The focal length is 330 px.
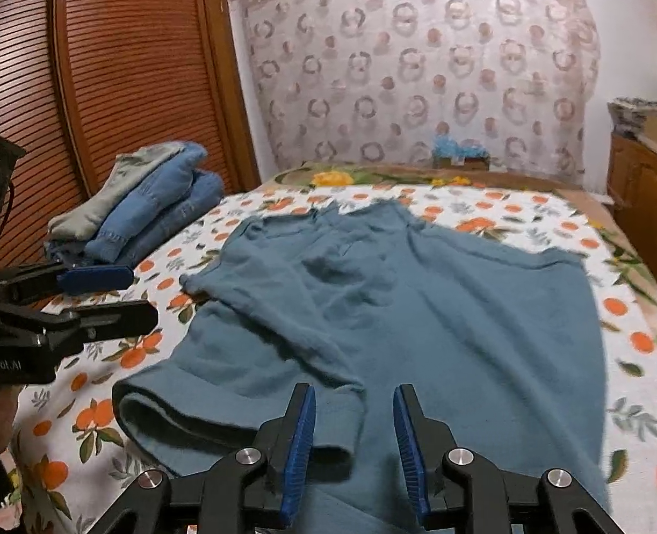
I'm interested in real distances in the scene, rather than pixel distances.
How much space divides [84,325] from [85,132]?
0.966 metres

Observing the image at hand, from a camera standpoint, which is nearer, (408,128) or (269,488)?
(269,488)

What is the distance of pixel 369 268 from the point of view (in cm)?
22.4

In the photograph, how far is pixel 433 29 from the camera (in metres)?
1.592

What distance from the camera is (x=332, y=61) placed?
1.890 metres

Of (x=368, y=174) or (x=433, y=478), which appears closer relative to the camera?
(x=433, y=478)

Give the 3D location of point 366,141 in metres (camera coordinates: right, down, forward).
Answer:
(0.230, -0.811, 2.077)

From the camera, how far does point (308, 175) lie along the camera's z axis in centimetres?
138.9

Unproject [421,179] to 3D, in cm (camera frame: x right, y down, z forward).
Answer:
(36.1, -35.5, 129.0)

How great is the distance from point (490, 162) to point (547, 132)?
417 mm

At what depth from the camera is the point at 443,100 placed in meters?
1.790

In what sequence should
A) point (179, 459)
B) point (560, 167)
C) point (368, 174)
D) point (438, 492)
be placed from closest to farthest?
point (438, 492)
point (179, 459)
point (368, 174)
point (560, 167)

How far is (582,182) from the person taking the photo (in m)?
1.621

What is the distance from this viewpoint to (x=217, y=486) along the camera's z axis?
0.062 metres

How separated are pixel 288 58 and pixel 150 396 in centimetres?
235.1

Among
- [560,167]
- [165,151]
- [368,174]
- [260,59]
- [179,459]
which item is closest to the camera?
[179,459]

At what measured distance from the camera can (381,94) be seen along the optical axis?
1.902m

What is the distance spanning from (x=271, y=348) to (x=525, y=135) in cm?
207.5

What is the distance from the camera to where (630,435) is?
0.086 meters

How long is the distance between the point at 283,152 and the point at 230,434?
7.871ft

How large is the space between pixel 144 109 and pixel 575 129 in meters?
2.123

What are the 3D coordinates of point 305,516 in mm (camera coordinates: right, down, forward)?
(-10, 92, 103)

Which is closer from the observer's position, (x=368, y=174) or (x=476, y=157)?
(x=368, y=174)
